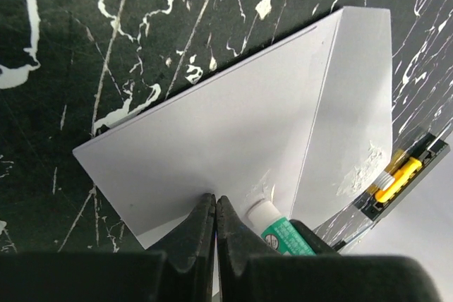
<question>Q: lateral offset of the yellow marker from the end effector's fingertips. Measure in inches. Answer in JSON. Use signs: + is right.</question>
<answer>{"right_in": 11.0}</answer>
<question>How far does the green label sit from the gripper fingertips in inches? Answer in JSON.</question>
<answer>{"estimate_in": 2.2}</answer>
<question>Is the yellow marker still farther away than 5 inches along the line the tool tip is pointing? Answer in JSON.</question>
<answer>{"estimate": true}</answer>
